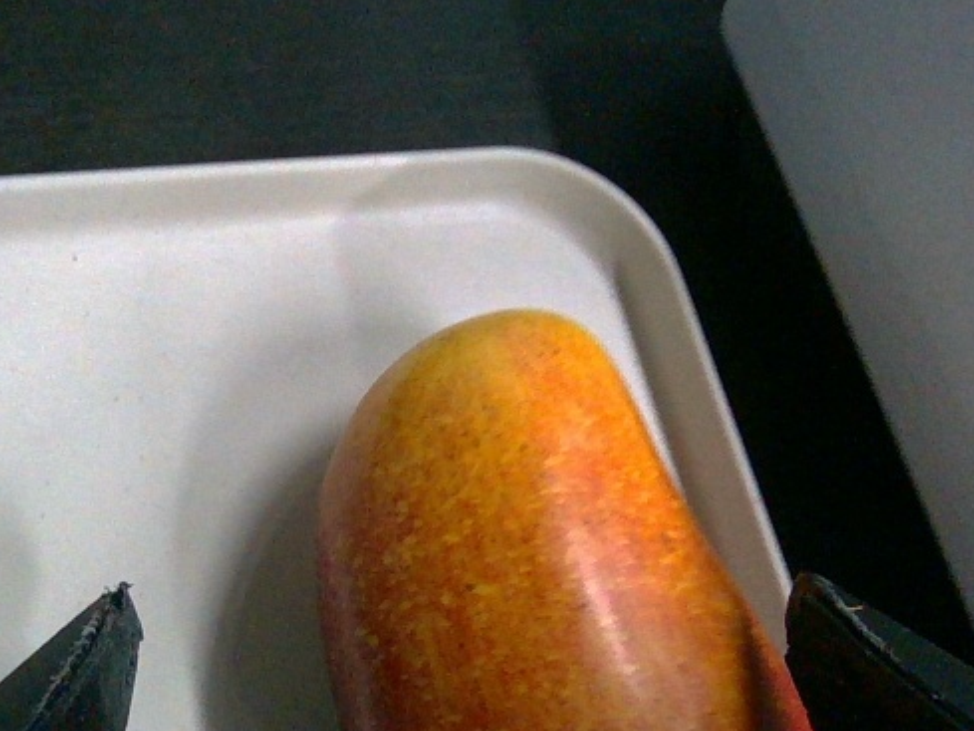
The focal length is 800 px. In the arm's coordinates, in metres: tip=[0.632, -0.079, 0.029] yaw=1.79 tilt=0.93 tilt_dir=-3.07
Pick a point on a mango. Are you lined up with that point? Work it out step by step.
Mango: pixel (568, 530)
Where the gripper would land if it went straight down: (458, 610)
Offset right in the image: about 0.010 m
Offset up in the image: about 0.007 m
Image right, in the arm's axes = (cos(yaw), sin(yaw)) = (cos(1.79), sin(1.79)) = (-0.217, 0.976)
Image up, in the arm's axes = (-sin(yaw), cos(yaw)) = (-0.976, -0.217)
Move = offset right * image right + offset up * image up = 0.010 * (-0.217, 0.976) + 0.007 * (-0.976, -0.217) = (-0.009, 0.008) m
New position = tip + move = (0.632, -0.079) + (-0.009, 0.008) = (0.623, -0.071) m
Distance to move = sqrt((-0.009)^2 + 0.008^2) = 0.012 m
Lined up (within 0.02 m)? 0.012 < 0.02, so yes
